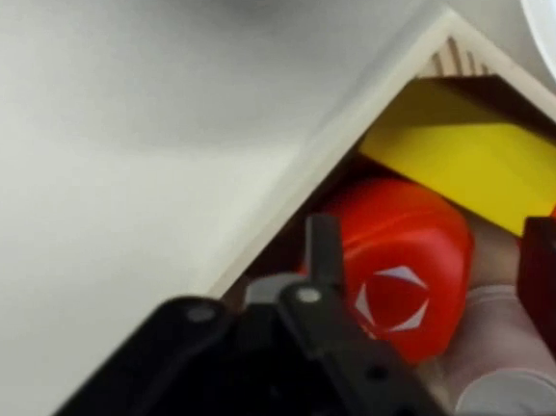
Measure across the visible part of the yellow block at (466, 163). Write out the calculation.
Real size: about 2.9 cm
Edges: (448, 198), (493, 112)
Apparent size = sqrt((493 - 448)^2 + (198 - 112)^2) = 97 px
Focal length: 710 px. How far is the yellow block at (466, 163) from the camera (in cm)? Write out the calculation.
Distance = focal length * real size / apparent size = 710 * 2.9 / 97 = 21.2 cm
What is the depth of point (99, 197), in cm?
26.6
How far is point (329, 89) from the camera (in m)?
0.242
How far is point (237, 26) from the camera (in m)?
0.240
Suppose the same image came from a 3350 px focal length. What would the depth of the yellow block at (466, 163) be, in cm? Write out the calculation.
Distance = focal length * real size / apparent size = 3350 * 2.9 / 97 = 100.2 cm
